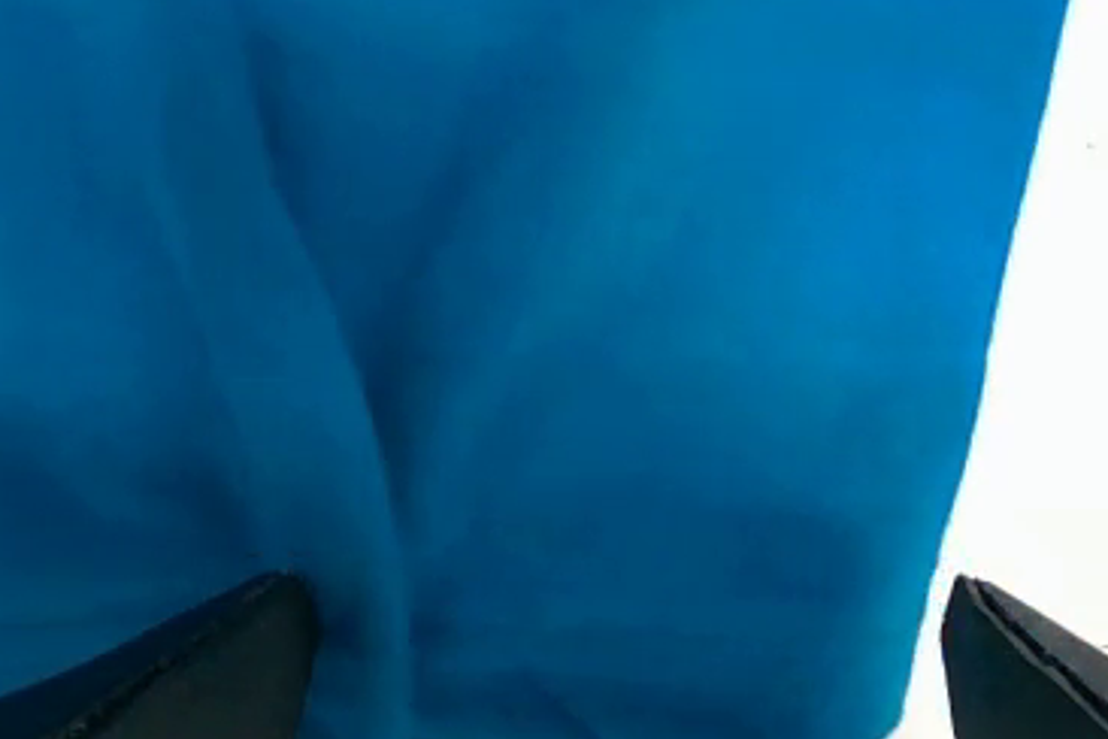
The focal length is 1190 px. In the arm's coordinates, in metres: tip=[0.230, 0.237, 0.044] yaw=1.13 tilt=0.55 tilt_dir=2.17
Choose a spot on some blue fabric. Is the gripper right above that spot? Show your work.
Blue fabric: at (437, 174)
Going straight down, the gripper lands at: (576, 516)
Offset right in the picture: about -0.016 m
Offset up in the picture: about 0.051 m
Picture right, in the arm's axes = (cos(yaw), sin(yaw)) = (cos(1.13), sin(1.13)) = (0.427, 0.904)
Picture up, in the arm's axes = (-sin(yaw), cos(yaw)) = (-0.904, 0.427)
Move = offset right * picture right + offset up * picture up = -0.016 * (0.427, 0.904) + 0.051 * (-0.904, 0.427) = (-0.053, 0.007) m
New position = tip + move = (0.230, 0.237) + (-0.053, 0.007) = (0.177, 0.244) m
Length of the move = sqrt((-0.053)^2 + 0.007^2) = 0.053 m
Lined up (within 0.02 m)? 0.053 >= 0.02, so no
